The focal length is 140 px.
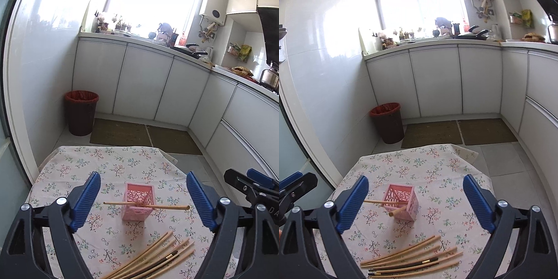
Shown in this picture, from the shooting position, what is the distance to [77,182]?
41.5 centimetres

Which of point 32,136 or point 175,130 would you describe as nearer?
point 32,136

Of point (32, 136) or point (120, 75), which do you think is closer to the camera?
point (32, 136)

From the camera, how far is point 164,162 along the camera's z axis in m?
0.584

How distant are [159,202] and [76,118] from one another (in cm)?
81.1

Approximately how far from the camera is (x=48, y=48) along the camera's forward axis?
1.495 ft

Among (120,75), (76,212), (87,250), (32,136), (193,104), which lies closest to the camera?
(76,212)

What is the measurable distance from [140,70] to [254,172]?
3.566ft

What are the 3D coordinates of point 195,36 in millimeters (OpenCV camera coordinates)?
(698, -1320, 1290)

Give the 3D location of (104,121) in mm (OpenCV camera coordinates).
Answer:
(-330, -168, 1272)

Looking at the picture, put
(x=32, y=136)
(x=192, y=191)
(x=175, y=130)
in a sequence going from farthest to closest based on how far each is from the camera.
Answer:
(x=175, y=130), (x=32, y=136), (x=192, y=191)

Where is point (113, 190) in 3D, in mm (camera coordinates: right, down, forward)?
(-88, 168, 430)

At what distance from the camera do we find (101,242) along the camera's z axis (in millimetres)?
277

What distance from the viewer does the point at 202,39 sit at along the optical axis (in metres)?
1.302

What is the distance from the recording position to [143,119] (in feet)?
4.405

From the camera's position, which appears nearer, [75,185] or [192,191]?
[192,191]

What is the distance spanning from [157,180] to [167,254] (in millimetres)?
286

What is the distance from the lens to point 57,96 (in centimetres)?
77.8

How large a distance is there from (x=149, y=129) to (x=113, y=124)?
0.352 metres

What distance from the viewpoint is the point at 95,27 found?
1043 millimetres

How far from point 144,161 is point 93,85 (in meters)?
0.843

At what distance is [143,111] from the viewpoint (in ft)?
4.212

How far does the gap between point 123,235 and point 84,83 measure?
111.8 cm
